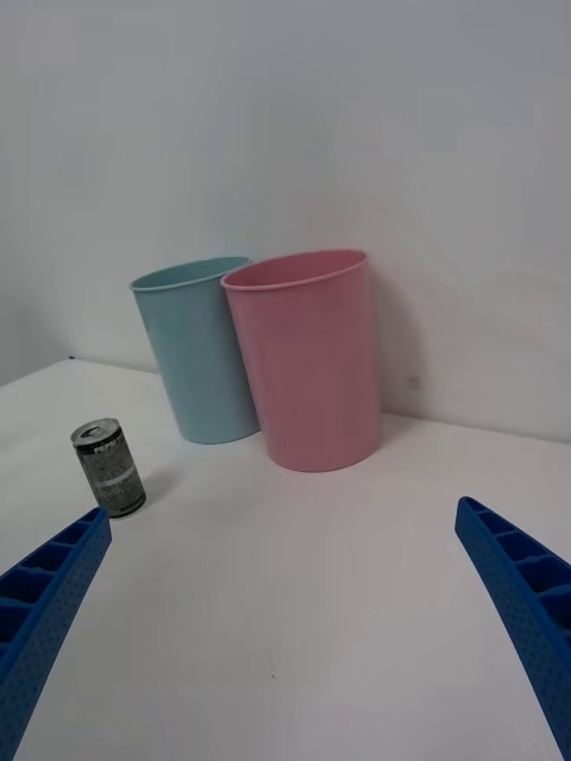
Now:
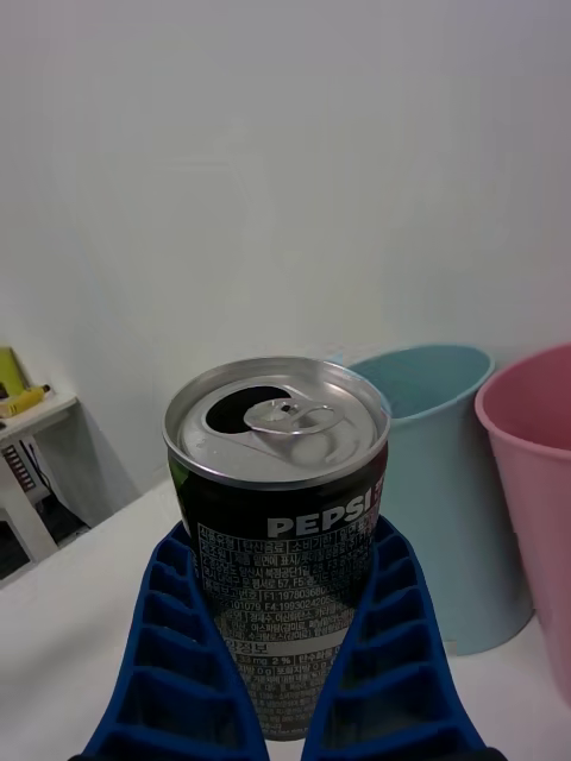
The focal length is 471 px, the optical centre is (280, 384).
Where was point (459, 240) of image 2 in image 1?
[243, 190]
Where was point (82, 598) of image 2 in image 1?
out of view
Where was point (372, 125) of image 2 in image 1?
[197, 105]
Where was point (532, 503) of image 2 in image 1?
[238, 325]
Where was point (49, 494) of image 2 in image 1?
out of view
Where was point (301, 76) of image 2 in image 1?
[154, 60]
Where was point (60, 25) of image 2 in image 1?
out of view
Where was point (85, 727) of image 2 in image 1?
out of view
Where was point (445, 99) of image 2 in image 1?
[235, 99]
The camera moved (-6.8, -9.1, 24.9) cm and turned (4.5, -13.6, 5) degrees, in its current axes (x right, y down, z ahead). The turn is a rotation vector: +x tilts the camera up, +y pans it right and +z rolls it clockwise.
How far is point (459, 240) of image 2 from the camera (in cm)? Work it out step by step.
Same point in image 1: (243, 190)
Lens distortion: small
Corrected for the turn = (243, 190) rotated by (-4.5, 13.6, -5) degrees = (340, 230)
Parallax in x = 340 - 459 = -119 px
Pixels from centre = 340 - 280 = 60 px
Depth = (focal length * move right - pixels from centre * move ahead) / parallax = (471 * (-6.8) - 60 * 24.9) / (-119) = (-3202.8 - 1494) / (-119) = -4696.8 / (-119) = 39.5 cm
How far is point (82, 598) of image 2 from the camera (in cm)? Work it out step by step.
Same point in image 1: out of view, so can't triangulate
Depth by eye ~ 63.7 cm
